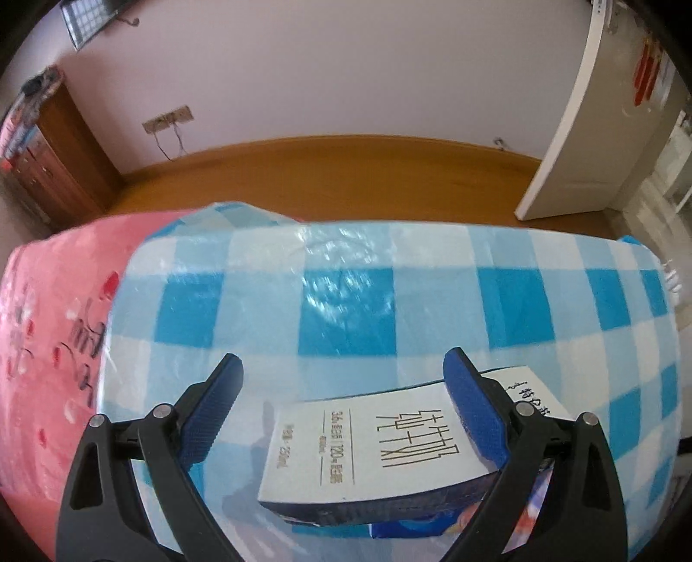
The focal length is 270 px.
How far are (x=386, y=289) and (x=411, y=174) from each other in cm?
100.3

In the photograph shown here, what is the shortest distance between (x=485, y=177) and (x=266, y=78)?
1033mm

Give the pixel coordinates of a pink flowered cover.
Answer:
(52, 329)

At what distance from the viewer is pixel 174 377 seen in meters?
0.14

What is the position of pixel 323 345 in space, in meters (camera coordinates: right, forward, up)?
(-0.011, 0.146, -0.035)

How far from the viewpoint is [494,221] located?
89.2 centimetres

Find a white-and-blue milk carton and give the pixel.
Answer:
(372,450)

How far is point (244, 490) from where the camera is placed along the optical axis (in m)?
0.11

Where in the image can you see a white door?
(575, 130)

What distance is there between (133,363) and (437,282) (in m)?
0.22

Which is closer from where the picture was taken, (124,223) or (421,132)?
(124,223)

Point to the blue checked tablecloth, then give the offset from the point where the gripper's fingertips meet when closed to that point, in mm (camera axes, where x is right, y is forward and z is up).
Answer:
(346, 303), offset (3, 25, 23)

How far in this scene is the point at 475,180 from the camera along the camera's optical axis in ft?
3.22

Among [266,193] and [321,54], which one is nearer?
[321,54]

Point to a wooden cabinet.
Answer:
(52, 151)

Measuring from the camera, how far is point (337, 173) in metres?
1.05

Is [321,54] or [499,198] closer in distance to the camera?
[321,54]

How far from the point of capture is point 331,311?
0.15m

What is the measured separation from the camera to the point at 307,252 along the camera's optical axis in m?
0.17

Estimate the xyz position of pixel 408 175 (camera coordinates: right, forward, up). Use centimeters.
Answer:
(27.5, 101.0, 44.2)

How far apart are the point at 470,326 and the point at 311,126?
1194 millimetres

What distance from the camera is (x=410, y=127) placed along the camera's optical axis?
1008 mm
